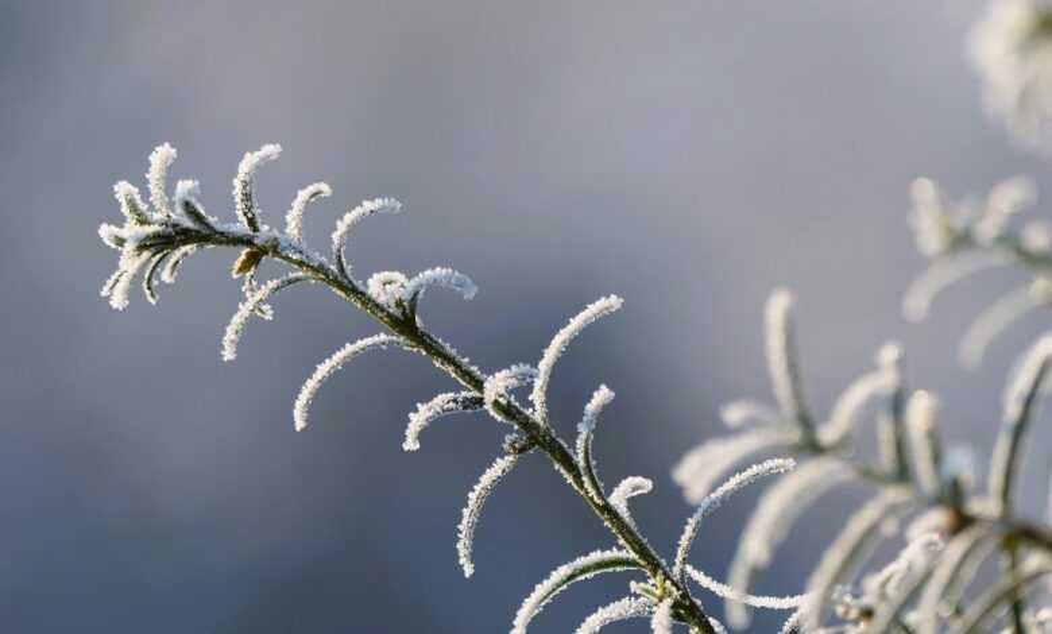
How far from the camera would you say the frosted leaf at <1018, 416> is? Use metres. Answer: 0.230 m.
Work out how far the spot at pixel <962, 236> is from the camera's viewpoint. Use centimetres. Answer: It's roughly 22.9 cm from the lens.
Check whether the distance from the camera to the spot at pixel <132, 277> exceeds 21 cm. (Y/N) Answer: Y
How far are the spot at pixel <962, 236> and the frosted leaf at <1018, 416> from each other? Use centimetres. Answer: Best guess: 2.5 cm.
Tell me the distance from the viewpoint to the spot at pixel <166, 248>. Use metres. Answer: About 0.328 m from the camera.
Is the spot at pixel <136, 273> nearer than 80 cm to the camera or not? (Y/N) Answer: Y
